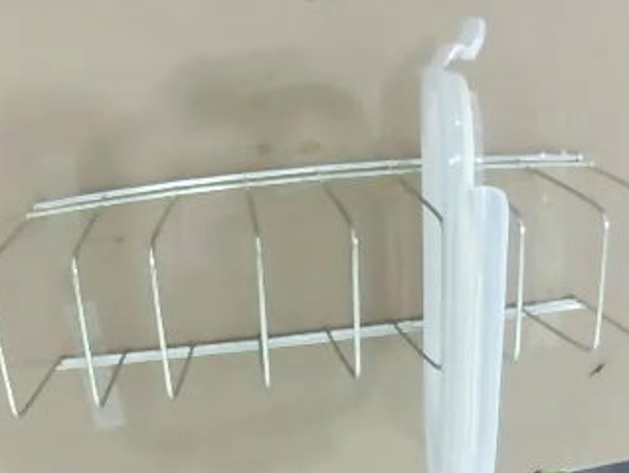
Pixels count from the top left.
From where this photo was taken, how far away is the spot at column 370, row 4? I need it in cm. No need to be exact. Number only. 36
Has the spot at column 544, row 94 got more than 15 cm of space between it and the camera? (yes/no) Yes.
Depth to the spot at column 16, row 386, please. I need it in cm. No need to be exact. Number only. 38
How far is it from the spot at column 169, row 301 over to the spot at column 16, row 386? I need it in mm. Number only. 104
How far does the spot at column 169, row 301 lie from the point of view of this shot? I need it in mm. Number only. 382
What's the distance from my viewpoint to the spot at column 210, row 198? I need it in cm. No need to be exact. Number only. 37
